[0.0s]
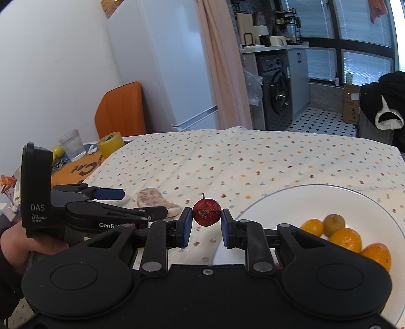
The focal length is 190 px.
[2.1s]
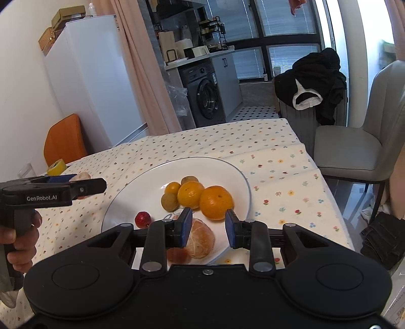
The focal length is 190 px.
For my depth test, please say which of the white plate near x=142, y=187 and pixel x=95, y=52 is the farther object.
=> pixel x=95, y=52
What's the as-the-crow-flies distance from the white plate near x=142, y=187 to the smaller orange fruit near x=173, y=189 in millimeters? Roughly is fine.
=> roughly 58 millimetres
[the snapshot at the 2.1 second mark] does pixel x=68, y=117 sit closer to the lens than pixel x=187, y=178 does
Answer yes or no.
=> no
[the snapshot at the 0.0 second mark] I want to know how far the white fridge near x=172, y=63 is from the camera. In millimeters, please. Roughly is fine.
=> roughly 849 millimetres
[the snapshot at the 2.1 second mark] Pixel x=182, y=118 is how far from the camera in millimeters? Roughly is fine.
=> roughly 1554 millimetres
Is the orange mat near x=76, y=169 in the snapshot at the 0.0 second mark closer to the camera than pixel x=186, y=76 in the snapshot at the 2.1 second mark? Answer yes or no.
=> yes
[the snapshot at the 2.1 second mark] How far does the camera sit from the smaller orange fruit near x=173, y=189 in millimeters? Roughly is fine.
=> roughly 275 millimetres
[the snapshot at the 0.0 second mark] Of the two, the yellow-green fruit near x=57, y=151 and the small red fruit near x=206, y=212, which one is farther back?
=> the yellow-green fruit
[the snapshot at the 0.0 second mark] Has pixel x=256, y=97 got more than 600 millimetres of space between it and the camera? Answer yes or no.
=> yes
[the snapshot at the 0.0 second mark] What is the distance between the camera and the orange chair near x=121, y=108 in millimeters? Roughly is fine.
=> roughly 1057 millimetres
